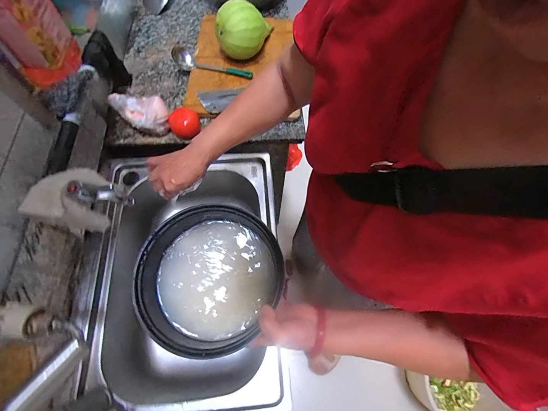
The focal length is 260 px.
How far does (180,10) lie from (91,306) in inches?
34.57

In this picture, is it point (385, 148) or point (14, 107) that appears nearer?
point (385, 148)

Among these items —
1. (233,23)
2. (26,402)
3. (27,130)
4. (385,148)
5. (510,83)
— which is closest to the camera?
(510,83)

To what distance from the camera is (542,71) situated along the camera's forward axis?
134 millimetres

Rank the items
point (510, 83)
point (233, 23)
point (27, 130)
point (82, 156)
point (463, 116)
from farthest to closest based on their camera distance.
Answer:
1. point (233, 23)
2. point (82, 156)
3. point (27, 130)
4. point (463, 116)
5. point (510, 83)

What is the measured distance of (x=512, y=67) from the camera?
5.58 inches

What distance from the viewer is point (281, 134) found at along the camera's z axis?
0.650 metres

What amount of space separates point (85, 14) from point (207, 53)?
0.288m

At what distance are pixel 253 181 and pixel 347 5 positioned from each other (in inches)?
17.41

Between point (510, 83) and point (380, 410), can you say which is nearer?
point (510, 83)

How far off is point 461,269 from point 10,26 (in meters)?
0.689

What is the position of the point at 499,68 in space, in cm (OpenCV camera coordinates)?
(12.7, -7.7, 14.6)

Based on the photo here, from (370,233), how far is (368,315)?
6.57 inches

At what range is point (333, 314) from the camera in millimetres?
371

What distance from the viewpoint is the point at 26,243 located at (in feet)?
1.314

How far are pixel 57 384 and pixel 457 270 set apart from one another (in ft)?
1.251

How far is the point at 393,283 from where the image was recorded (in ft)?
0.878

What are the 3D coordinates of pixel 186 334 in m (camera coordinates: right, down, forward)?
(-0.132, 0.192, 0.389)

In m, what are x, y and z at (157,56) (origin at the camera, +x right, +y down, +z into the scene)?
(-0.332, -0.425, 0.741)

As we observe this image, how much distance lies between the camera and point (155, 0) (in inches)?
32.14

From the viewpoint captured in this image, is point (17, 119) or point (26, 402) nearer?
point (26, 402)

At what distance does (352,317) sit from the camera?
0.364 metres

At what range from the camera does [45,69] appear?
0.489 metres
